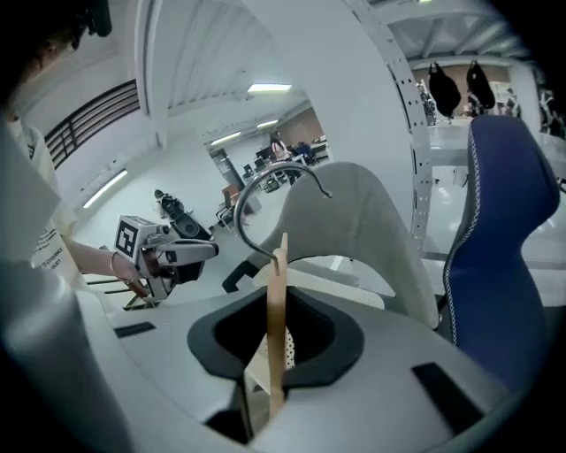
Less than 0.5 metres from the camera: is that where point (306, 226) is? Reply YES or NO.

YES

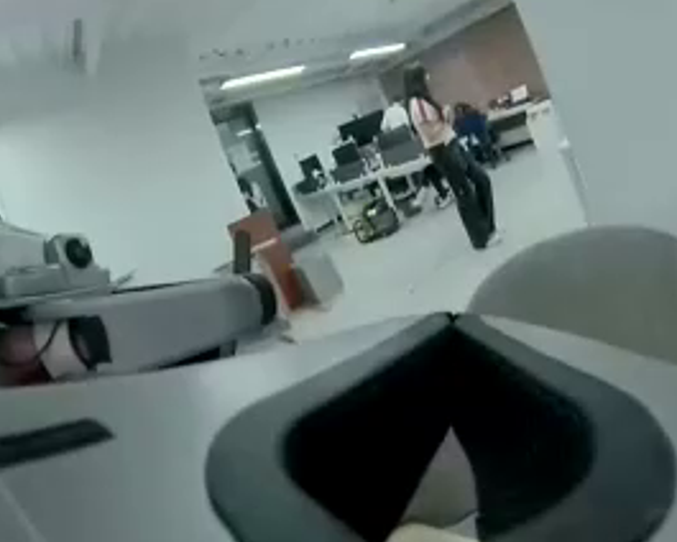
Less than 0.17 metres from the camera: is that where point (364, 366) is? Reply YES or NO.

YES

